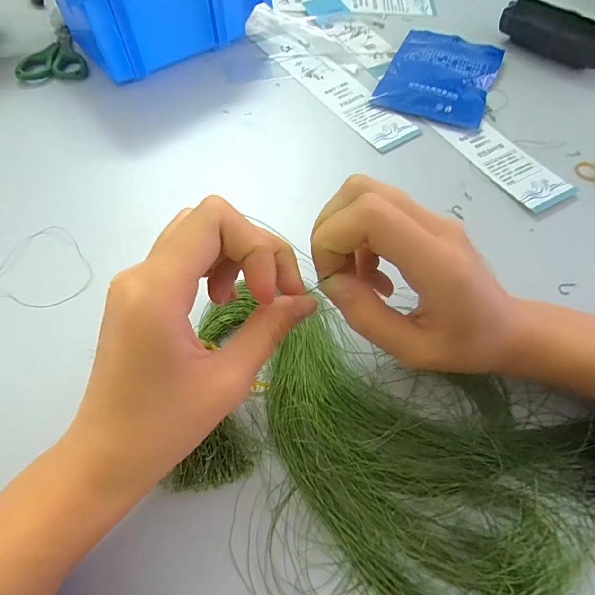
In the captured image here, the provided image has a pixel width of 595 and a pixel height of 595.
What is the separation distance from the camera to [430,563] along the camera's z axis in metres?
0.173

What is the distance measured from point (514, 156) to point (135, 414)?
33.3 cm

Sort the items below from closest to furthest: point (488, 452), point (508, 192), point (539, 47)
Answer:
point (488, 452) → point (508, 192) → point (539, 47)

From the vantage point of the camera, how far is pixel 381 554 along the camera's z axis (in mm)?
175

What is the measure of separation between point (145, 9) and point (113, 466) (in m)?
0.351

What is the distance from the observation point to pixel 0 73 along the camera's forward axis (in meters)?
0.356

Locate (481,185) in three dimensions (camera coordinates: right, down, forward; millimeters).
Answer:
(144, -87, 291)

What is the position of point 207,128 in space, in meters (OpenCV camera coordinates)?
(-0.079, -0.148, 0.327)

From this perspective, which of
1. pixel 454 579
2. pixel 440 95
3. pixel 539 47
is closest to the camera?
pixel 454 579

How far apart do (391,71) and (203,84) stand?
180mm

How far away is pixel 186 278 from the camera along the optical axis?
12.9 cm

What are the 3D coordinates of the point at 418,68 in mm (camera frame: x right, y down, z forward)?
(114, -216, 351)

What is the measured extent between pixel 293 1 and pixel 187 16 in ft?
0.511

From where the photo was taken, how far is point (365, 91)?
0.347 metres

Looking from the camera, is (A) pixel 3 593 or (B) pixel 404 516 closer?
(A) pixel 3 593

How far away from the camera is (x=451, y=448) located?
0.192 metres

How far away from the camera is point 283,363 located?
21.6 centimetres

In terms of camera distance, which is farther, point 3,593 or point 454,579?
point 454,579

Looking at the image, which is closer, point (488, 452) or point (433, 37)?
point (488, 452)

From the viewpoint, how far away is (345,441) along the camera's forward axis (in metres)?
0.195

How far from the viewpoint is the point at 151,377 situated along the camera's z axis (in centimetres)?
12.8

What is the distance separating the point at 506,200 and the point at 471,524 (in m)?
0.223

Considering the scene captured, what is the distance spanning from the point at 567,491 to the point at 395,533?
0.298ft
